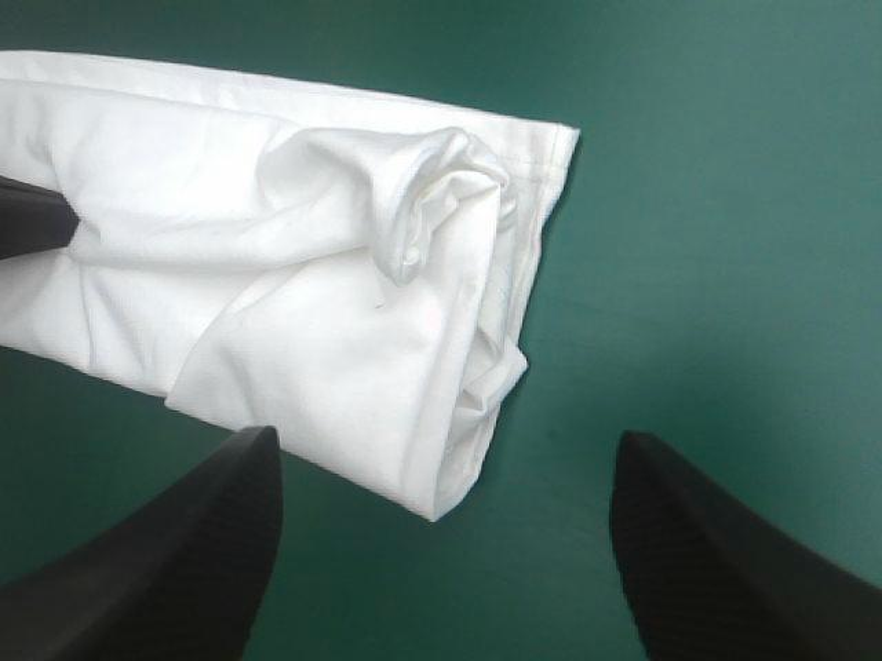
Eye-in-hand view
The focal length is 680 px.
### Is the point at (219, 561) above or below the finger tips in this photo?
Below.

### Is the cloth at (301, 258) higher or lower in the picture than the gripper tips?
Higher.

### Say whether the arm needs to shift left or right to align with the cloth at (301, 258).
Left.

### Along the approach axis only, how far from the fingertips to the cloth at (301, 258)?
14.3 centimetres.

